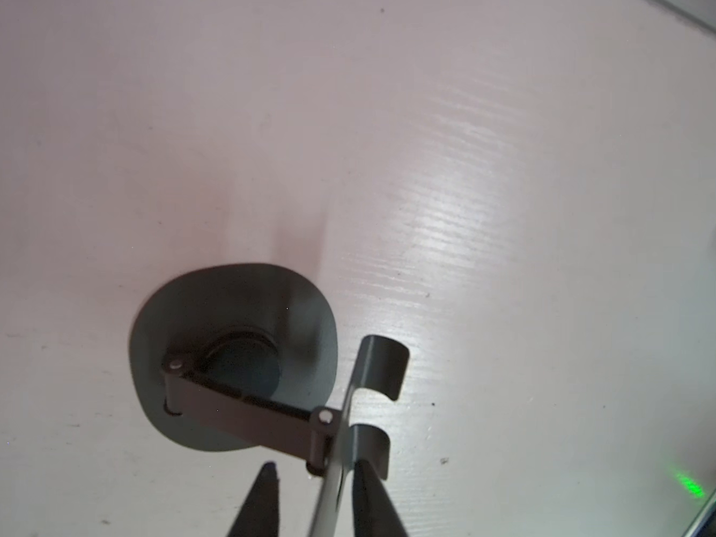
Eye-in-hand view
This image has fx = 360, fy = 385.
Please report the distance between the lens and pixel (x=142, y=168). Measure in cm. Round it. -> 12 centimeters
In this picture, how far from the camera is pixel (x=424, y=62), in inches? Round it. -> 5 inches
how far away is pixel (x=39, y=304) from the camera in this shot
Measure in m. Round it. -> 0.12 meters
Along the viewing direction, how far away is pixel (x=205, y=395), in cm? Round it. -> 12 centimeters
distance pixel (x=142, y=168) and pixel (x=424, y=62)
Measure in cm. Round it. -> 11 centimeters
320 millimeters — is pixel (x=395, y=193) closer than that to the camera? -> Yes
